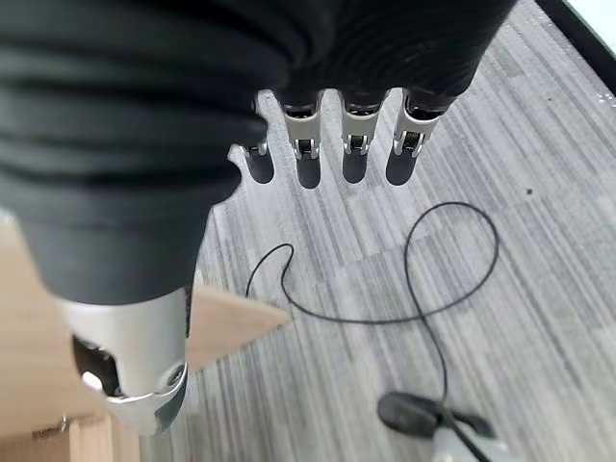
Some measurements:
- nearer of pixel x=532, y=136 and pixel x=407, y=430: pixel x=407, y=430
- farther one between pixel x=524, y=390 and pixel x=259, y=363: pixel x=259, y=363
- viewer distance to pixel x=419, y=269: 60.9 centimeters
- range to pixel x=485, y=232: 59.7 centimeters
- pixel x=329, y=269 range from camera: 65.9 centimeters
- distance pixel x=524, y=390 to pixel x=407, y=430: 20.4 centimeters
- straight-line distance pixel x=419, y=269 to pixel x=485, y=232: 14.6 centimeters
